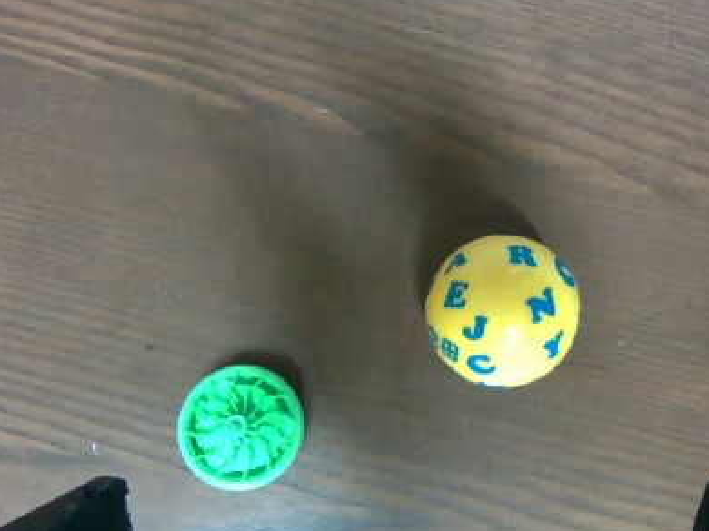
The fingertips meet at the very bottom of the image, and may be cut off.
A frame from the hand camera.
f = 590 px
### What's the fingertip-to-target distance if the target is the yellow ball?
5.6 in

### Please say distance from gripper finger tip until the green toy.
6.5 in

